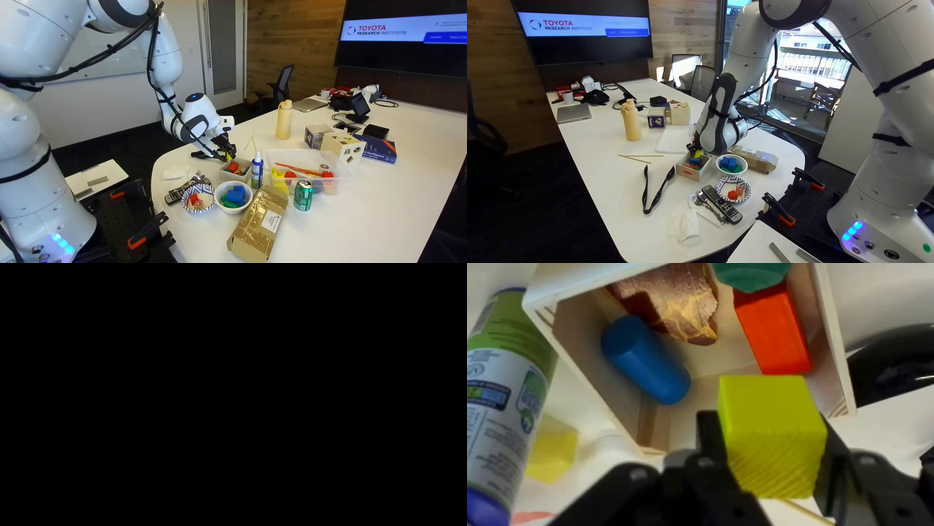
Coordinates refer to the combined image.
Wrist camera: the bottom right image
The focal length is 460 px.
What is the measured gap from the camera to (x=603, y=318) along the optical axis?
0.823ft

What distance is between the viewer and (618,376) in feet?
0.826

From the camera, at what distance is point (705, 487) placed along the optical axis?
0.113m

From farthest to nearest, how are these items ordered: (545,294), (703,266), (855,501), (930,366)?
(930,366), (703,266), (545,294), (855,501)

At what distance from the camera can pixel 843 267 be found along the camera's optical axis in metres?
0.254

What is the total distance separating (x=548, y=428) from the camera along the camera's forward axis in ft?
1.095

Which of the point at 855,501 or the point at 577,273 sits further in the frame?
the point at 577,273

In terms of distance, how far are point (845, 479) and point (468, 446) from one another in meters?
0.143

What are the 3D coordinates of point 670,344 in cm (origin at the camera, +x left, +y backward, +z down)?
(1.8, -27.1, -3.0)

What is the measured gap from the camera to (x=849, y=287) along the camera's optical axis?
26.4cm

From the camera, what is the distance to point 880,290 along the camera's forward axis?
26.6 cm

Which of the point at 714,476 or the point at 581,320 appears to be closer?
the point at 714,476

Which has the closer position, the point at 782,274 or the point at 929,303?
the point at 782,274

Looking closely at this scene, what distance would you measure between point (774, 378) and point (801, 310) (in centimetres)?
9.6

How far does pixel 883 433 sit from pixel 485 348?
0.288 metres

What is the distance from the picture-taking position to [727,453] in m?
0.145

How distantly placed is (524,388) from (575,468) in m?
0.161

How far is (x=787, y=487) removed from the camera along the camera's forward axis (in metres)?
0.152

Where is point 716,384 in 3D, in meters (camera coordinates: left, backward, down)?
(-0.010, -0.289, -0.007)

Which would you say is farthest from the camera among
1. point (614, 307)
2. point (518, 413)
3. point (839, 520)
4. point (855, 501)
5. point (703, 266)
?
point (614, 307)

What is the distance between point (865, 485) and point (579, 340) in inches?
5.86

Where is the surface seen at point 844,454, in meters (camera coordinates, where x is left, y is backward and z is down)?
(-0.041, -0.135, 0.017)

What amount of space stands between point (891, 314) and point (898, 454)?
14.8cm
